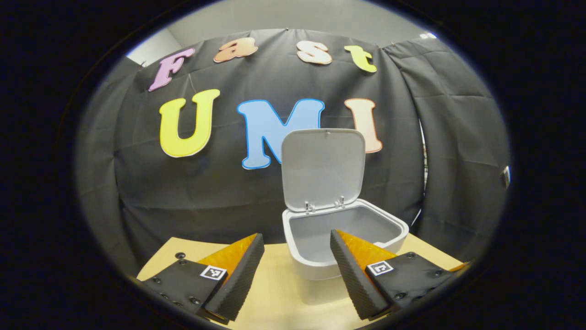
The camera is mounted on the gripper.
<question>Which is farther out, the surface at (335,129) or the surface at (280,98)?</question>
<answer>surface at (280,98)</answer>
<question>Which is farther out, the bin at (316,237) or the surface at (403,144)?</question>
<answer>surface at (403,144)</answer>
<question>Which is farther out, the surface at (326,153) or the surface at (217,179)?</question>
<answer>surface at (217,179)</answer>
